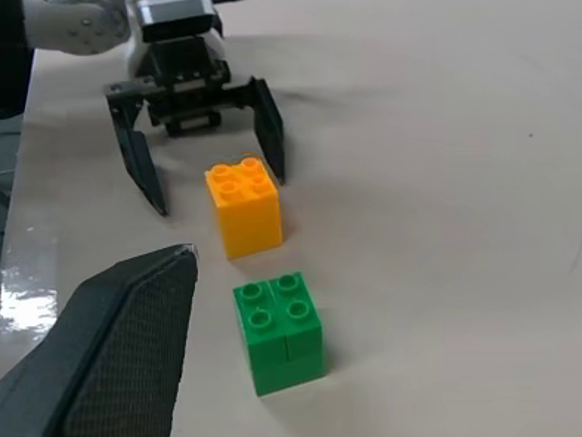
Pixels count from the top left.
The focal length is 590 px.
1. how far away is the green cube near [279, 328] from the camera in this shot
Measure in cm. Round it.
Approximately 22 centimetres
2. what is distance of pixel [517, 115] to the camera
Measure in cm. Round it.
Approximately 39 centimetres
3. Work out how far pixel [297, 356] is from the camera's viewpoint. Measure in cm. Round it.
Approximately 23 centimetres
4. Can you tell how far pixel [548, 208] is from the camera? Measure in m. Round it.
Approximately 0.32 metres
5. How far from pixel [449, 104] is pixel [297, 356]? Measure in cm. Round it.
Approximately 25 centimetres
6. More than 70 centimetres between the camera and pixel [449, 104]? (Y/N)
N
